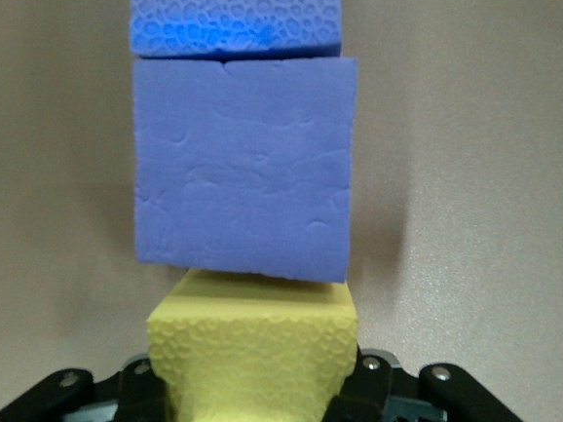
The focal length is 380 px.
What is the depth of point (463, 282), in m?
0.16
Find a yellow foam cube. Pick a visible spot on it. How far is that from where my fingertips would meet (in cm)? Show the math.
Where the fingertips would meet: pixel (267, 326), depth ≈ 16.4 cm
Yellow foam cube: pixel (247, 348), depth ≈ 10.3 cm
Forward = object depth - fingertip depth = 10.3 - 16.4 = -6.1 cm
Right of the fingertips ≈ -0.1 cm
Down from the fingertips ≈ -1.6 cm
Distance = √(forward² + right² + down²) = √((-6.1)² + (-0.1)² + (-1.6)²) = 6.3 cm
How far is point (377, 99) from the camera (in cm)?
15.3
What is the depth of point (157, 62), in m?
0.10
